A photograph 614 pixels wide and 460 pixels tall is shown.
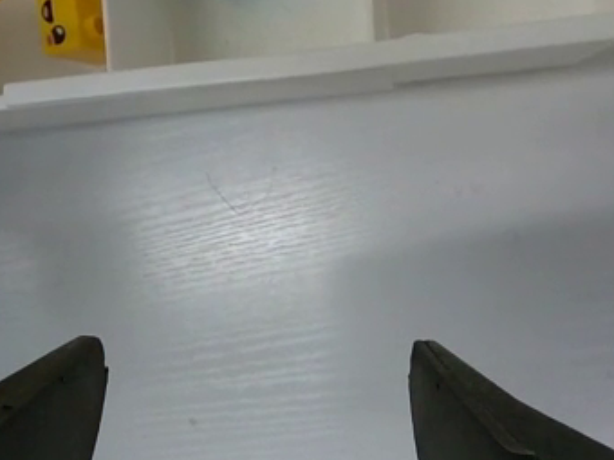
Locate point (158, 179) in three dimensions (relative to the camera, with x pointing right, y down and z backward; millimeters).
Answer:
(-64, -22, -304)

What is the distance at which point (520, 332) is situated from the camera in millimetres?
279

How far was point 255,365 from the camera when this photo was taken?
29.9cm

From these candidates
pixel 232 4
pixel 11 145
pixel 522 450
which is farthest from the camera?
pixel 11 145

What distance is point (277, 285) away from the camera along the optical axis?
296 mm

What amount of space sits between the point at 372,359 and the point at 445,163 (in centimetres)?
8.4

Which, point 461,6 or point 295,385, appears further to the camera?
point 295,385

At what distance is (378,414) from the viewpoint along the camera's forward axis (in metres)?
0.290

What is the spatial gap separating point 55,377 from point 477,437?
6.9 centimetres

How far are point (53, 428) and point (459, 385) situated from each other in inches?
2.65

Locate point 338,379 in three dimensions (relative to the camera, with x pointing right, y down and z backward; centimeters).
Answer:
(1.3, 6.2, -29.3)

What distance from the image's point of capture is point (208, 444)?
305mm

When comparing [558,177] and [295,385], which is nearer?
[558,177]

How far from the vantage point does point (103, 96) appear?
21.1 centimetres

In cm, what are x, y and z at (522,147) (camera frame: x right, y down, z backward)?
(8.2, -3.2, -27.6)

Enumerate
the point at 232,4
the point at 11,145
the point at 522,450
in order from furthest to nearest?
the point at 11,145, the point at 232,4, the point at 522,450

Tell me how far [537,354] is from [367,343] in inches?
2.61

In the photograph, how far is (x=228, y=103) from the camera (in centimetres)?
28.7

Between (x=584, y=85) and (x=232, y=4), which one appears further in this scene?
(x=232, y=4)

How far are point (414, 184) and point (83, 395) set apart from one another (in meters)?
0.181

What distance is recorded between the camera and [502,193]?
0.278 m

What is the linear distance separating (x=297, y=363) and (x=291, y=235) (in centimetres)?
5.4

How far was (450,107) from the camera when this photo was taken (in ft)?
0.918
